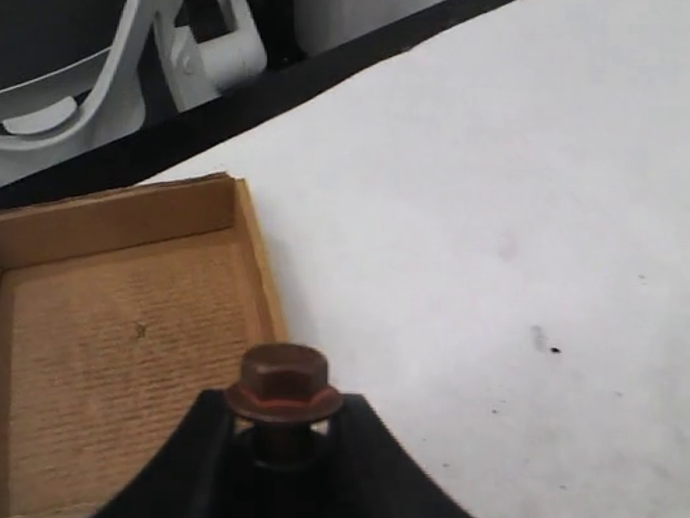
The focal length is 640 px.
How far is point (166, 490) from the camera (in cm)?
8.1
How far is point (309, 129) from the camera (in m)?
0.42
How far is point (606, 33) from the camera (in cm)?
45.8
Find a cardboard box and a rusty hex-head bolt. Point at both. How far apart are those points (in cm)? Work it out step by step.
Cardboard box: pixel (95, 309), depth ≈ 35.0 cm
Rusty hex-head bolt: pixel (282, 390), depth ≈ 10.5 cm
Difference across the image ≈ 9.9 cm
Depth difference = 35.0 - 10.5 = 24.5 cm
Total distance = sqrt(difference across the image^2 + depth difference^2) = sqrt(9.9^2 + 24.5^2) = 26.4 cm
